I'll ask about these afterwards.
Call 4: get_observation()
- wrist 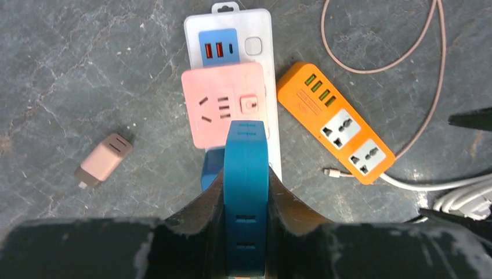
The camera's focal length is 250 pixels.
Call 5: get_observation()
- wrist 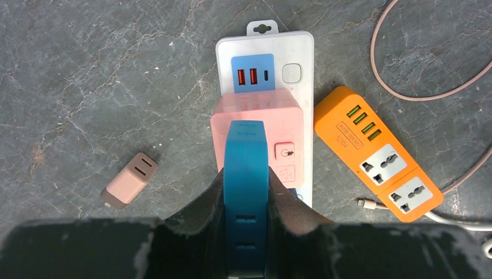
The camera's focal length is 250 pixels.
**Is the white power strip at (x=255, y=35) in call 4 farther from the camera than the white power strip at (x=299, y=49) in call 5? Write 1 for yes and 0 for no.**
1

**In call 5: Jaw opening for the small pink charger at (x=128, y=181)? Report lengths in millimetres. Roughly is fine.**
25 mm

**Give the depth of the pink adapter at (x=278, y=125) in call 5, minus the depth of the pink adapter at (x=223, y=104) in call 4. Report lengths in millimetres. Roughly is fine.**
-26 mm

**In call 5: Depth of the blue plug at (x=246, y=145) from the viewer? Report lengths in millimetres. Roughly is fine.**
95 mm

